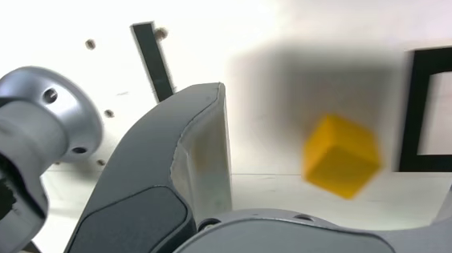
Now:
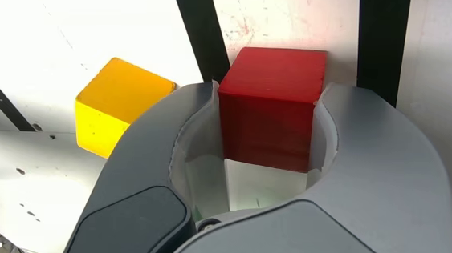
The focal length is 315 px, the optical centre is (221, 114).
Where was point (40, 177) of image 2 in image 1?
hidden
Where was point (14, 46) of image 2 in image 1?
[233, 101]
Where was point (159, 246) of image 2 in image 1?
on the gripper
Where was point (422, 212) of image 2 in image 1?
out of view
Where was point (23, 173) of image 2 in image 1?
hidden
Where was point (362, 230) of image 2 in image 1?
on the gripper
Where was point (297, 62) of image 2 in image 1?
out of view
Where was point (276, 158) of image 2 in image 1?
out of view
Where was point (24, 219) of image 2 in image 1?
out of view
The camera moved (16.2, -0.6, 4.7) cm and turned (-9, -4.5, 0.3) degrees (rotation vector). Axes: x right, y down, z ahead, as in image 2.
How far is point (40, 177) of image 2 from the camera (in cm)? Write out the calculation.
Match in image 1: hidden, so can't triangulate
Estimated depth ~ 32.7 cm
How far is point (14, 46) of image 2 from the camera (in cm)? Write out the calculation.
Match in image 1: (233, 101)
Lens distortion: small
Without the rotation = (233, 101) rotated by (9, 4.5, -0.3) degrees = (258, 50)
Parallax in x = 258 - 14 = 244 px
Pixels from centre = 258 - 221 = 37 px
Depth = (focal length * move right - pixels from centre * move ahead) / parallax = (315 * 16.2 - 37 * 4.7) / 244 = (5103 - 173.9) / 244 = 4929.1 / 244 = 20.2 cm
